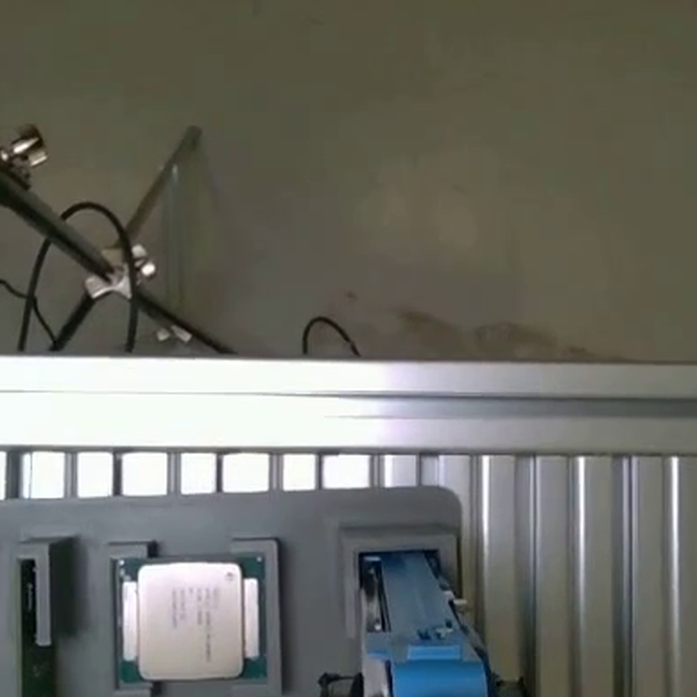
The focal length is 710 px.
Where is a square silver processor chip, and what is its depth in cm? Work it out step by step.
Pixel: (190, 601)
Endpoints: (189, 563), (189, 679)
Apparent span = 679 - 563 = 116 px
True span ~ 4.2 cm
Distance from the camera = focal length * true span / apparent span = 710 * 4.2 / 116 = 25.7 cm
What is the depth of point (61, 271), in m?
1.10
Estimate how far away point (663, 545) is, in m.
0.29
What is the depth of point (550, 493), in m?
0.29
